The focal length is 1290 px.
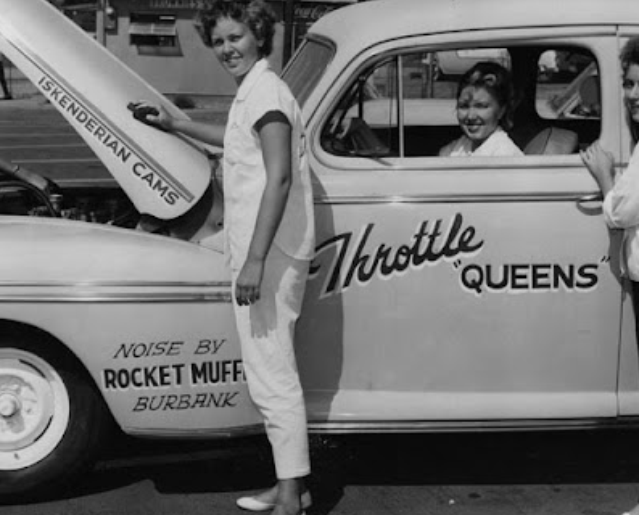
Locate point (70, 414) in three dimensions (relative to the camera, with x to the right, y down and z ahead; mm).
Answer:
(-931, 587, 4770)

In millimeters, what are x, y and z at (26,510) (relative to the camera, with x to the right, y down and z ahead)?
(-1101, 954, 4791)

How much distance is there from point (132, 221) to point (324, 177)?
1345 mm

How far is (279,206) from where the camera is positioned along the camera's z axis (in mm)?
4222

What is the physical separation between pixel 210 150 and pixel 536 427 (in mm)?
1817

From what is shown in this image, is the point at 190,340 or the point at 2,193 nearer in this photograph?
the point at 190,340

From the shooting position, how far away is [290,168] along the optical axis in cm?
427

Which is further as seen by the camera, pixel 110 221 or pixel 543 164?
pixel 110 221

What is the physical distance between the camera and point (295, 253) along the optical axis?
14.5 ft

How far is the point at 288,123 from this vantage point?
427cm

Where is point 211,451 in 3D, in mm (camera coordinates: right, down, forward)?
(-466, 839, 5556)

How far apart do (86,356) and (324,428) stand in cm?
92

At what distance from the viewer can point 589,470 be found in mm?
5412

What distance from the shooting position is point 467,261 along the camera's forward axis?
187 inches

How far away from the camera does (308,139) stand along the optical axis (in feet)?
15.8

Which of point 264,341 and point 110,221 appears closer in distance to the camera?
point 264,341

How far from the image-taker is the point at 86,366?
15.2ft

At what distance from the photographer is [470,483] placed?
17.1ft

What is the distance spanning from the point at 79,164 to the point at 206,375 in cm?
1191

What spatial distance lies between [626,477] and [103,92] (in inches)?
105

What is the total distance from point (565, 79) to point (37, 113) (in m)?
20.6
